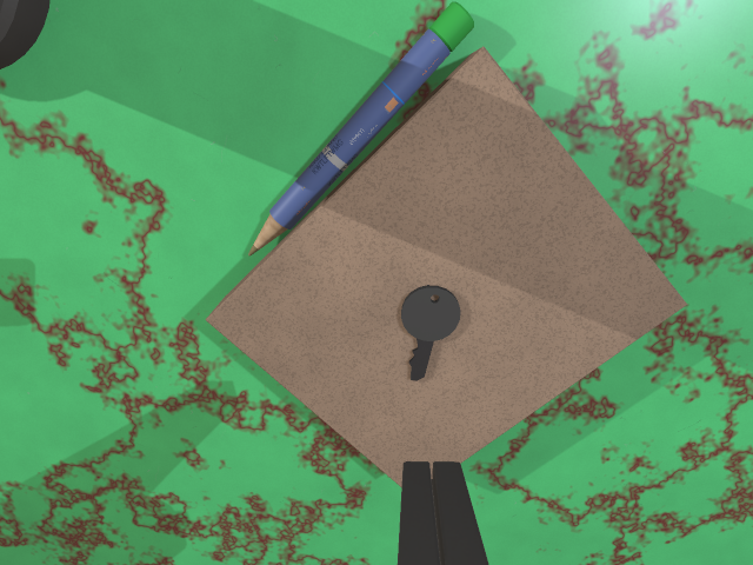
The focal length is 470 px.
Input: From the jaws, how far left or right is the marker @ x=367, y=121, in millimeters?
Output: About 20 millimeters left, I think.
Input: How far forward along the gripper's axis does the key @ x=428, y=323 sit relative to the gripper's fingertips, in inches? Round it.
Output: About 4 inches along the axis.
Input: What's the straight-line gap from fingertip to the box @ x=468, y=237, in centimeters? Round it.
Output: The box @ x=468, y=237 is 11 centimeters away.
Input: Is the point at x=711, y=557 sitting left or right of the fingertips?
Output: Hmm, right.
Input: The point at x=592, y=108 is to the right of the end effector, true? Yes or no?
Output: yes
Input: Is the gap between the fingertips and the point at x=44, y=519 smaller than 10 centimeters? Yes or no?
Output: no
